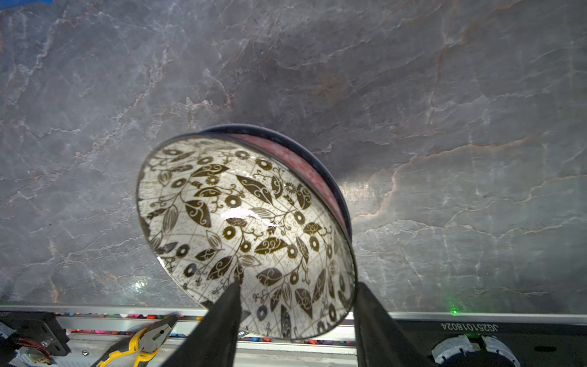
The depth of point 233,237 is 153 millimeters.
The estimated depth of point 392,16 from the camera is 121 millimeters.
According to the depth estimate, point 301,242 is 142 millimeters from the camera.
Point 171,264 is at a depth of 127 millimeters.
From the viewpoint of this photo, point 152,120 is 166 millimeters away.
